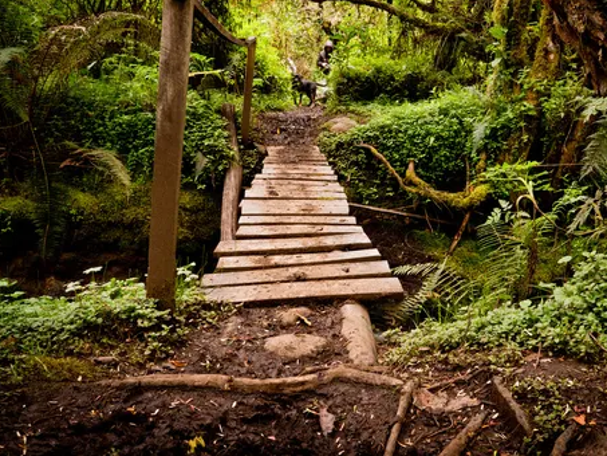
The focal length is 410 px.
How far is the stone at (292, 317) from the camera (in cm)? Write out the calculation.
Edges: (278, 315), (310, 315)
True span ≈ 25.0 cm
Span in pixels = 310 − 278 = 32 px
Distance from the camera = focal length × true span ÷ span in pixels = 410 × 25.0 ÷ 32 = 320.3 cm
